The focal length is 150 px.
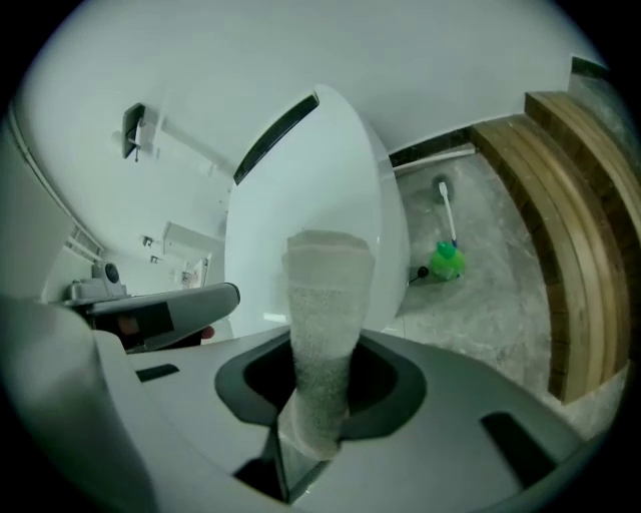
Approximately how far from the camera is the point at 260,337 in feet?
0.259

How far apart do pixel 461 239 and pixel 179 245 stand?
1392 millimetres

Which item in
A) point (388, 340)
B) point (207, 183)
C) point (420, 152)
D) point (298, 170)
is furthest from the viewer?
point (207, 183)

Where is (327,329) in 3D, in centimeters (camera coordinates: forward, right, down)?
(7.0, 0.3, 3.7)

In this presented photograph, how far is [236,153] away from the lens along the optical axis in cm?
57.4

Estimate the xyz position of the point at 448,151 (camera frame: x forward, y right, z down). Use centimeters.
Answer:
(48.5, 56.9, -46.1)

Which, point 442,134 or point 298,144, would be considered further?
point 442,134

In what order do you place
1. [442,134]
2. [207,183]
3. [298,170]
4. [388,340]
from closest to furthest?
1. [388,340]
2. [298,170]
3. [442,134]
4. [207,183]

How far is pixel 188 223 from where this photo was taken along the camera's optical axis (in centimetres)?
110.5

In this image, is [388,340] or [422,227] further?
[422,227]

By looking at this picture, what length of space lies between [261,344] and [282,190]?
222 millimetres

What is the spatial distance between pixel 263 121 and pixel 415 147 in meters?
0.634

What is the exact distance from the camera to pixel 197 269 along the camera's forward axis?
86.4 cm

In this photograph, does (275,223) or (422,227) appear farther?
(422,227)

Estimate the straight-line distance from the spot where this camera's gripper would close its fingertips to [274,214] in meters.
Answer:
0.187

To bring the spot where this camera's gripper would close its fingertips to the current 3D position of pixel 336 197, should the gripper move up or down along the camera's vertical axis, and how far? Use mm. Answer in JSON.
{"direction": "up", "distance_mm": 115}

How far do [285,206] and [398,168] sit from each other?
616mm

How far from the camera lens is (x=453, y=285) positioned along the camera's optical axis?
388mm

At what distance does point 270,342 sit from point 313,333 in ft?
0.081

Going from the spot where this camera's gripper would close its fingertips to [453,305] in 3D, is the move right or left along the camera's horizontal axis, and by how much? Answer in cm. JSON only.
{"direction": "right", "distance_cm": 41.7}

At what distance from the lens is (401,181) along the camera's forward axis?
0.588m

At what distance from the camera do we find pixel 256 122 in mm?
453

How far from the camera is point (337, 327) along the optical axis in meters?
0.070

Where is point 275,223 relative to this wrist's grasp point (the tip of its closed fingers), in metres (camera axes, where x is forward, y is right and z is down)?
(0.123, -0.064, -0.101)

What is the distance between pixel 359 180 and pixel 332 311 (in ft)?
0.446

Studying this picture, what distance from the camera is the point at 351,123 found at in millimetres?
163

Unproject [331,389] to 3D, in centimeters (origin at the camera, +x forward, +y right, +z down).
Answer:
(7.4, 0.6, 8.2)
